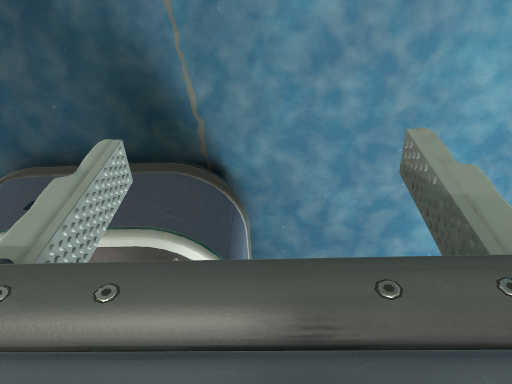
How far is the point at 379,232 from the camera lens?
806 mm

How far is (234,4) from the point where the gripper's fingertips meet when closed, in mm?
495

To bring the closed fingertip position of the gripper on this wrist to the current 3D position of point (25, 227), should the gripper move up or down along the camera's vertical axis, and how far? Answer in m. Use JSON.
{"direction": "down", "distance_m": 0.025}

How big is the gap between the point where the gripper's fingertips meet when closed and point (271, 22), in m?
0.494

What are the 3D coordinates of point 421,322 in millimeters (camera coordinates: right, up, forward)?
(26, -21, 64)

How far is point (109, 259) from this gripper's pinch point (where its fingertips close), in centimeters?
42.7

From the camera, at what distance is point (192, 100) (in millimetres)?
667

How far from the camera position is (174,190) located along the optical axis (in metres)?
0.603

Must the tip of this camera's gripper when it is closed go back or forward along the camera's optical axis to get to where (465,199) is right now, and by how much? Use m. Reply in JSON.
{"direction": "back", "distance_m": 0.050}

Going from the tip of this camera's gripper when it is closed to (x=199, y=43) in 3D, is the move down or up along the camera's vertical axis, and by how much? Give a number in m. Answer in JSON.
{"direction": "up", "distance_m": 0.213}

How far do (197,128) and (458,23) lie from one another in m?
0.434

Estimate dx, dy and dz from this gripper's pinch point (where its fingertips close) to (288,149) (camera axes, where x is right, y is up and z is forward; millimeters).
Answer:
(55, 61, 547)

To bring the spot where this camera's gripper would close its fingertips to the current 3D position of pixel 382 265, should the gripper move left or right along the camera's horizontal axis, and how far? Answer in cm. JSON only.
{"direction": "right", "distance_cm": 2.1}

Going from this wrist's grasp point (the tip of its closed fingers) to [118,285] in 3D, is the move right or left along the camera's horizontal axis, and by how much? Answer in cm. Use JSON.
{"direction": "left", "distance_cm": 2.8}

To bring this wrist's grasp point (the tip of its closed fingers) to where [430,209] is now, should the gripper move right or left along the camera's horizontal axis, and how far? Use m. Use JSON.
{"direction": "right", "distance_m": 0.054}

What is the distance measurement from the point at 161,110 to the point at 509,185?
0.639 meters

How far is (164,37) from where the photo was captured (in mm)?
613

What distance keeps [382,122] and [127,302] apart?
664mm

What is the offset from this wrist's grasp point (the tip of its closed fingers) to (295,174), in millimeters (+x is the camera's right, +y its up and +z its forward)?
(70, 18, 575)

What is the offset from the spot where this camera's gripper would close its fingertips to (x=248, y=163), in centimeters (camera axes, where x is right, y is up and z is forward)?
(-1.6, 3.7, 56.6)
